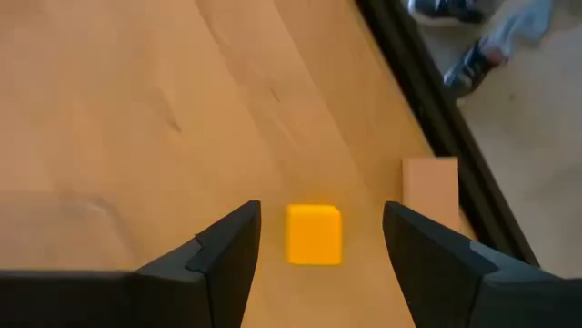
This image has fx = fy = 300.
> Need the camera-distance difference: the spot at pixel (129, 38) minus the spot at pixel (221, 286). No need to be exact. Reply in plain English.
I'd say 15 centimeters.
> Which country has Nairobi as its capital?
Kenya
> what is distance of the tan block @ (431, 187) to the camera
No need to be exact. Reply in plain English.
It's 20 centimeters away.
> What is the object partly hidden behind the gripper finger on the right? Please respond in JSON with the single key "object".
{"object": "tan block"}
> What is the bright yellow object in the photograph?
It is a small block with a square face.
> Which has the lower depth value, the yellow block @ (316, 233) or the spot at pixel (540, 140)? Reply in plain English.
The nearer one is the yellow block @ (316, 233).
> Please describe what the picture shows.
The picture shows a wooden surface with a yellow block between two black gripper fingers, a tan block to the right, and a black edge beyond which the floor is visible.
